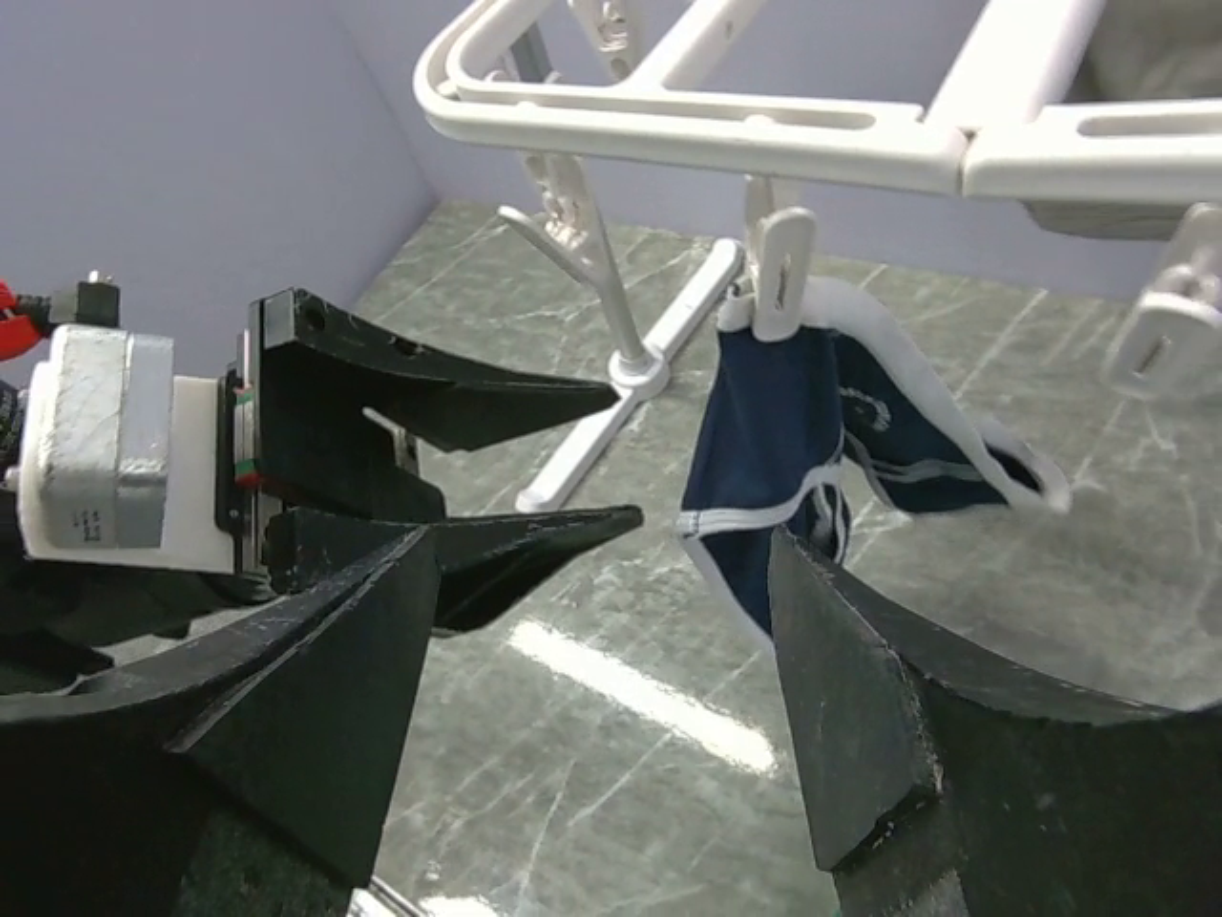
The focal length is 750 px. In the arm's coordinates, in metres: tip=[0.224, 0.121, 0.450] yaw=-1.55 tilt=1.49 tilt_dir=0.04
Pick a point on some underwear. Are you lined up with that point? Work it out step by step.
Underwear: at (785, 440)
Spot straight below the gripper: (814, 851)
Offset right in the image ≈ 0.035 m (measured parallel to the ground, though from here the point appears left of the landing spot)
Offset up in the image ≈ 0.084 m
Image right, in the arm's axes = (cos(yaw), sin(yaw)) = (cos(-1.55), sin(-1.55)) = (0.021, -1.000)
Image up, in the arm's axes = (-sin(yaw), cos(yaw)) = (1.000, 0.021)
Move = offset right × image right + offset up × image up = 0.035 × (0.021, -1.000) + 0.084 × (1.000, 0.021) = (0.085, -0.033) m
New position = tip + move = (0.224, 0.121) + (0.085, -0.033) = (0.309, 0.088) m
Distance to move = √(0.085² + (-0.033)²) = 0.091 m
Lined up (within 0.02 m)? 0.091 ≥ 0.02, so no
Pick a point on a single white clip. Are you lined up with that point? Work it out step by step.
Single white clip: at (779, 268)
Spot straight below the gripper: (814, 851)
Offset right in the image ≈ 0.043 m (measured parallel to the ground, though from here the point appears left of the landing spot)
Offset up in the image ≈ 0.095 m
Image right, in the arm's axes = (cos(yaw), sin(yaw)) = (cos(-1.55), sin(-1.55)) = (0.021, -1.000)
Image up, in the arm's axes = (-sin(yaw), cos(yaw)) = (1.000, 0.021)
Move = offset right × image right + offset up × image up = 0.043 × (0.021, -1.000) + 0.095 × (1.000, 0.021) = (0.096, -0.041) m
New position = tip + move = (0.224, 0.121) + (0.096, -0.041) = (0.320, 0.080) m
Distance to move = √(0.096² + (-0.041)²) = 0.104 m
Lined up (within 0.02 m)? 0.104 ≥ 0.02, so no
